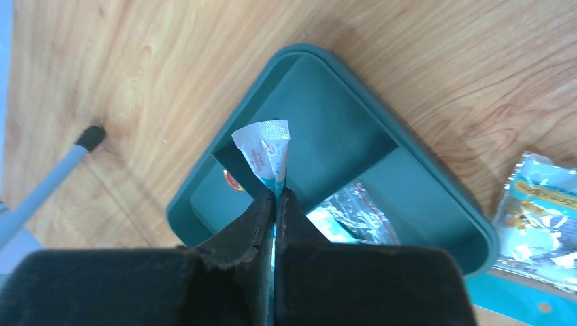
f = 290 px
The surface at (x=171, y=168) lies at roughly 28 cm from the camera.
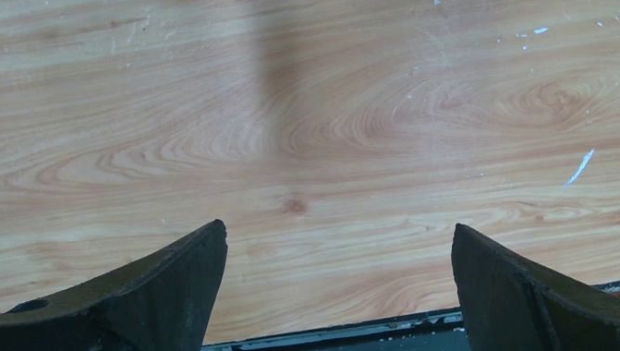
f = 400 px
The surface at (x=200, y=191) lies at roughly 28 cm from the camera.
